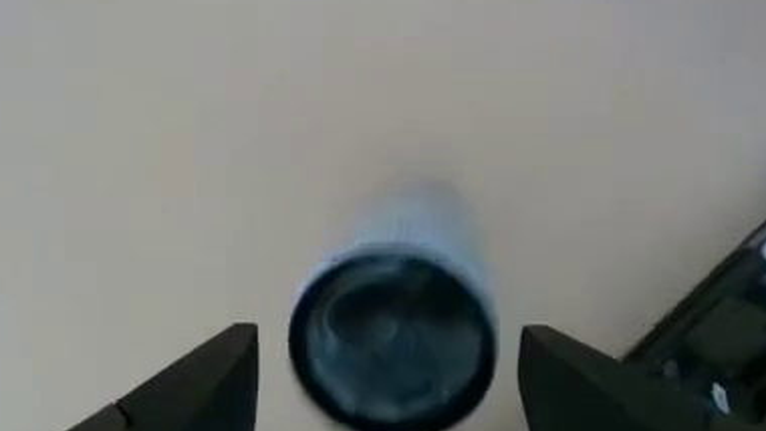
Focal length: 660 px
How far should the end effector advance along its axis to be level with the slim silver can @ (396,337) in m? Use a full sentence.
In the gripper's forward direction, the gap from the tips to the slim silver can @ (396,337) measures 0.045 meters.
